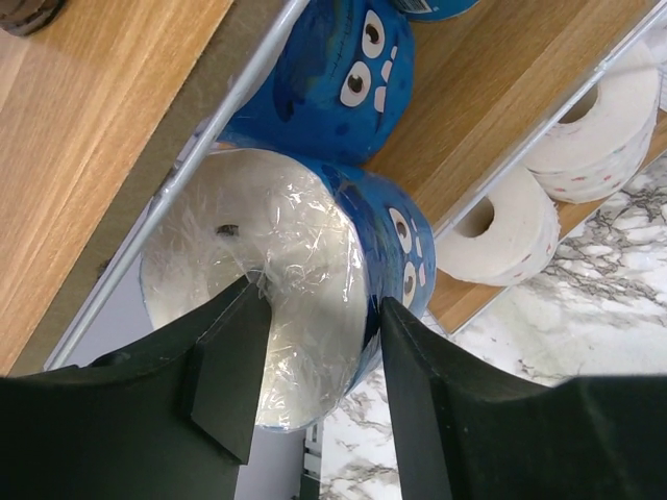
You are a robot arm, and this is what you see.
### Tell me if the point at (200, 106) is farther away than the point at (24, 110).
Nope

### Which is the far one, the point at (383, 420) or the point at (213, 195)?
The point at (383, 420)

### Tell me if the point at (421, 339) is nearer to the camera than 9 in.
Yep

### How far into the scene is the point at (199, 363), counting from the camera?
~3.2 in

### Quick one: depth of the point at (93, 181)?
~4.1 in

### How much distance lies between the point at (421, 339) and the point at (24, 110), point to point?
~6.0 in

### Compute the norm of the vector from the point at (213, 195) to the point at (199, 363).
~2.8 in

